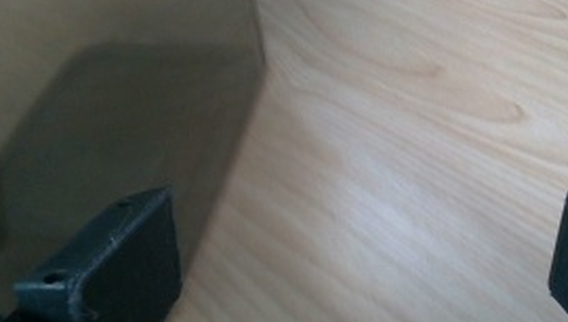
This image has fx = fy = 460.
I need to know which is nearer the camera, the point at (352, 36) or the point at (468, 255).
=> point at (468, 255)
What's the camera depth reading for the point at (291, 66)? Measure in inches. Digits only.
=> 8.9
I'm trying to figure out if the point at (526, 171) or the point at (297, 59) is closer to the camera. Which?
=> point at (526, 171)
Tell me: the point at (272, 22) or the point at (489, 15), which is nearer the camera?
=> point at (489, 15)
